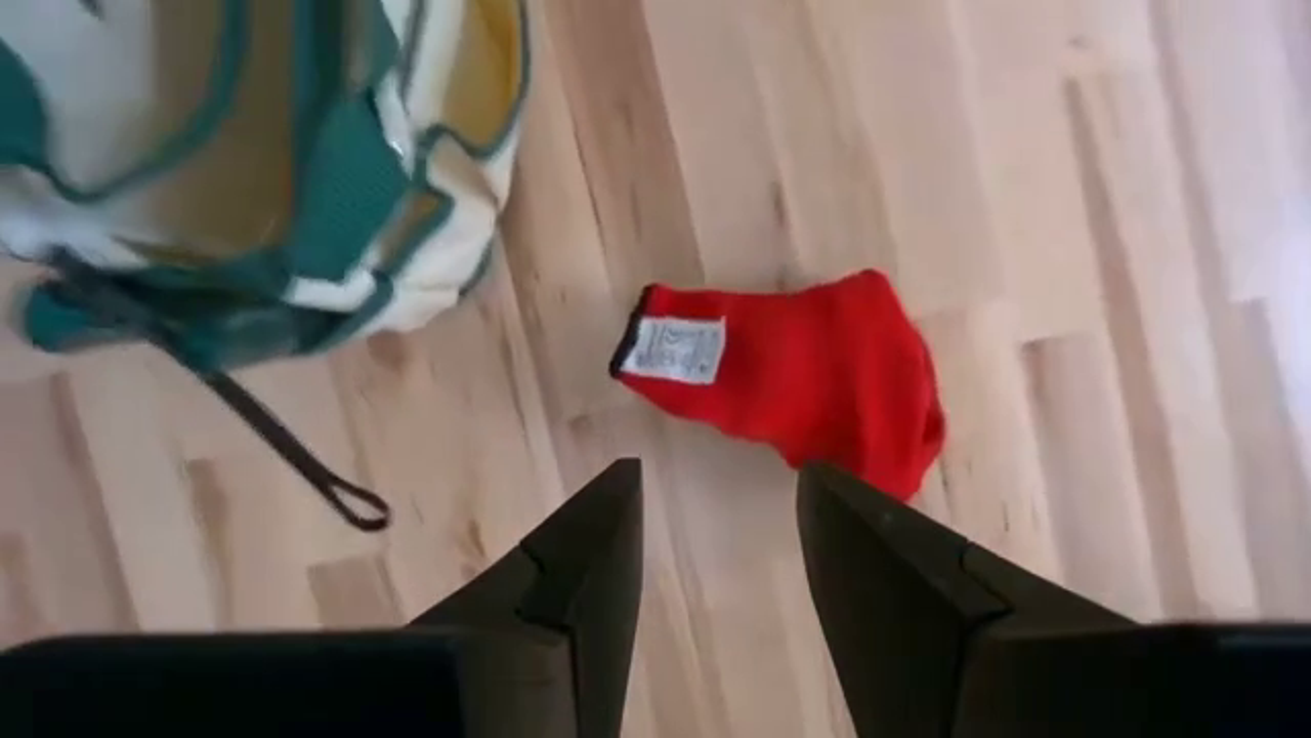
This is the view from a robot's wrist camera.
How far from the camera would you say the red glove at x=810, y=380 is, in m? Approximately 0.251 m.
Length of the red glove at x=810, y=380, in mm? Approximately 133 mm.
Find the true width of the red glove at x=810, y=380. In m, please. Approximately 0.073 m.
